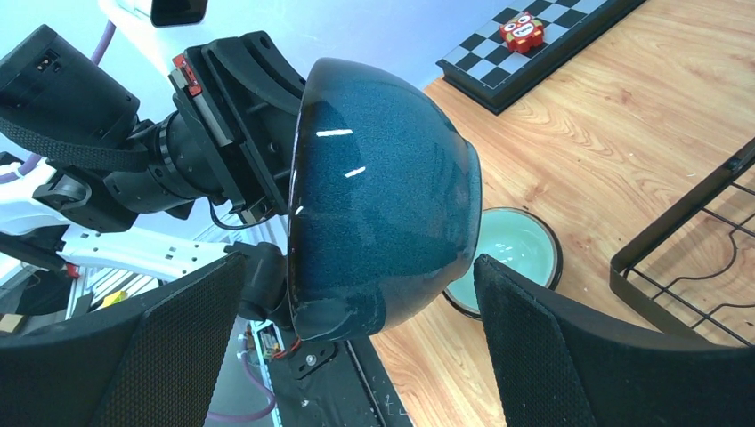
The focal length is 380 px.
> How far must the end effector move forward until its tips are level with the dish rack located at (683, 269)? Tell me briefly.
About 11.8 cm.
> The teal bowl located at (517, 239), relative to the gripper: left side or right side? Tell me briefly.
Going by the photo, right.
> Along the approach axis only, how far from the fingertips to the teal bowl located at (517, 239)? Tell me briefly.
Something like 16.4 cm.
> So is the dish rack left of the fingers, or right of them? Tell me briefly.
Right, judging by the image.
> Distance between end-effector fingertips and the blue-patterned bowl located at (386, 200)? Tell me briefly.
Roughly 3.7 cm.
